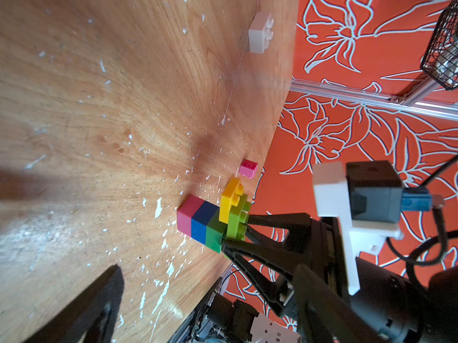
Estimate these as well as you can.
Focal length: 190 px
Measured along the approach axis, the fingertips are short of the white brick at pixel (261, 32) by 22.4 cm.
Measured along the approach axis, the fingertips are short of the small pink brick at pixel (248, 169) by 30.4 cm.
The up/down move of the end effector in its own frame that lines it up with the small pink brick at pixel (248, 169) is 10.4 cm down.
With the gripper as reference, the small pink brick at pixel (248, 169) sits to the right.
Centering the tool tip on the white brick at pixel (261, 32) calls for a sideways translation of 6.8 cm right.
